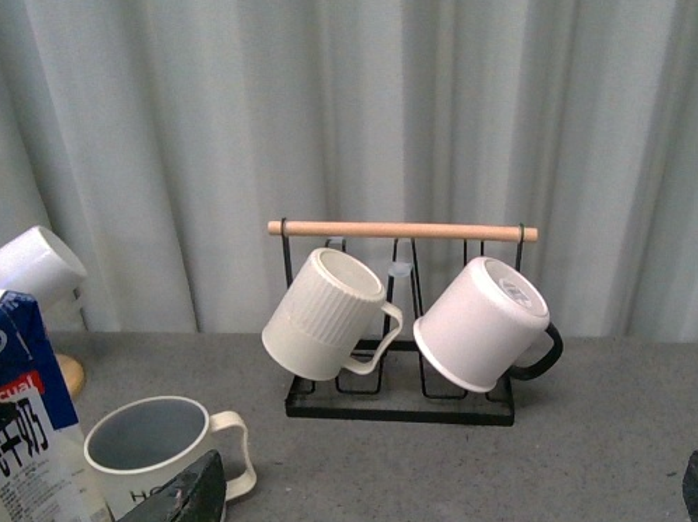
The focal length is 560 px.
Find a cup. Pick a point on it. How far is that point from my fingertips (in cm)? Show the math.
Where the fingertips would meet: at (441, 464), depth ≈ 10.0 cm
Cup: at (332, 301), depth ≈ 46.9 cm
Forward = object depth − fingertip depth = 46.9 − 10.0 = 36.9 cm
Right of the fingertips ≈ -6.2 cm
Down from the fingertips ≈ -5.5 cm
Straight-line distance = √(forward² + right² + down²) = √(36.9² + (-6.2)² + (-5.5)²) = 37.8 cm
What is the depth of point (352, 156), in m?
0.611
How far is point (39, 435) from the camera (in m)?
0.314
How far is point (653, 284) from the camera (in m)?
0.702
